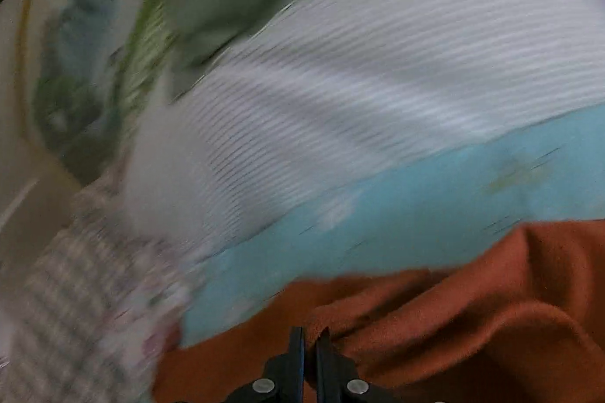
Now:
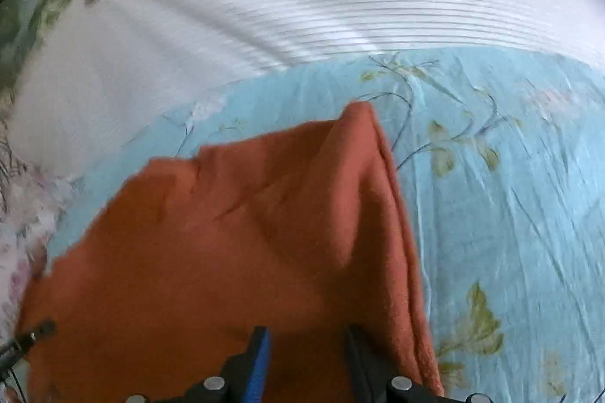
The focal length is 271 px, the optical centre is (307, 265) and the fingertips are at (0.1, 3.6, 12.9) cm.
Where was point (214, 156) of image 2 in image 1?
[366, 283]
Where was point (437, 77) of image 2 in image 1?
[558, 177]
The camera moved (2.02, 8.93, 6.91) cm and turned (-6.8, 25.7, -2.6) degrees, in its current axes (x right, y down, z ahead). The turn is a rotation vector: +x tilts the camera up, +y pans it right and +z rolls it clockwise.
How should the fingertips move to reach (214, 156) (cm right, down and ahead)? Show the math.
Same point in image 1: (366, 283)
Lens distortion: too large to triangulate
Depth by eye ≈ 22.2 cm
Right of the camera ≈ -8.4 cm
Down from the camera ≈ -10.0 cm
From the fingertips = (right, down, depth) - fingertips = (-8.4, -10.0, 22.2) - (0.1, 3.6, 12.9) = (-8.5, -13.6, 9.3) cm
Between the fingers? no
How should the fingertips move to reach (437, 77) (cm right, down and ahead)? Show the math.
Same point in image 1: (558, 177)
Lens distortion: too large to triangulate
Depth by eye ≈ 17.8 cm
Right of the camera ≈ 11.7 cm
Down from the camera ≈ -17.0 cm
From the fingertips = (right, down, depth) - fingertips = (11.7, -17.0, 17.8) - (0.1, 3.6, 12.9) = (11.6, -20.6, 4.9) cm
Between the fingers? no
